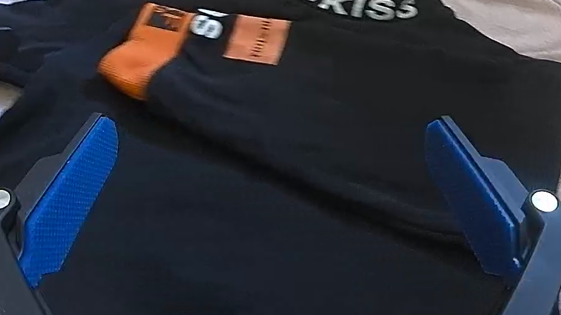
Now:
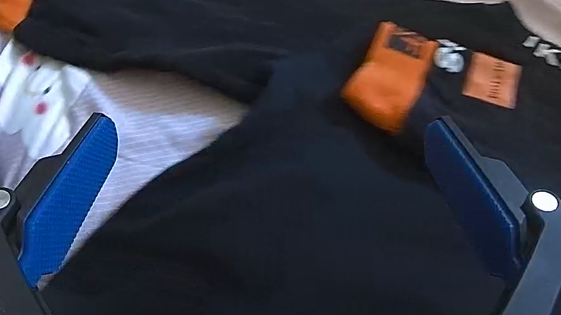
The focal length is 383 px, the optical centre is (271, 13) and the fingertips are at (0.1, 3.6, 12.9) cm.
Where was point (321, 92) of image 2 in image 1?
[84, 72]
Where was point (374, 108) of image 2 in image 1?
[124, 80]
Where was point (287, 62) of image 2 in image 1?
[60, 52]
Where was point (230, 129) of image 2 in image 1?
[5, 112]
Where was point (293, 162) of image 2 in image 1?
[51, 134]
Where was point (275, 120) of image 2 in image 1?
[39, 100]
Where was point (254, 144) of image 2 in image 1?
[25, 123]
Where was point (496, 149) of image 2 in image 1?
[250, 107]
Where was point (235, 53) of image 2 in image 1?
[28, 52]
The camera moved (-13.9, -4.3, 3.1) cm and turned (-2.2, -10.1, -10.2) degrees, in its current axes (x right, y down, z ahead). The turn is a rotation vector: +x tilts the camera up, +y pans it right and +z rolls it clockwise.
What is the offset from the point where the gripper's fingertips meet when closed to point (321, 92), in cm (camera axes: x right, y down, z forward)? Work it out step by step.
Match in image 1: (84, 72)
Lens distortion: too large to triangulate
Estimated depth ≈ 27.0 cm
Right of the camera ≈ 3.6 cm
Down from the camera ≈ 5.7 cm
Offset = (right, down, depth) - fingertips = (3.6, 5.7, 27.0) - (0.1, 3.6, 12.9) = (3.5, 2.1, 14.1) cm
If I closed now, would that point be between the fingertips? no
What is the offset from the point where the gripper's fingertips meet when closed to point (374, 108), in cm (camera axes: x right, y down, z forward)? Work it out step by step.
Match in image 1: (124, 80)
Lens distortion: too large to triangulate
Estimated depth ≈ 25.2 cm
Right of the camera ≈ 7.2 cm
Down from the camera ≈ 6.6 cm
Offset = (right, down, depth) - fingertips = (7.2, 6.6, 25.2) - (0.1, 3.6, 12.9) = (7.1, 3.0, 12.3) cm
If I closed now, would that point be between the fingertips? no
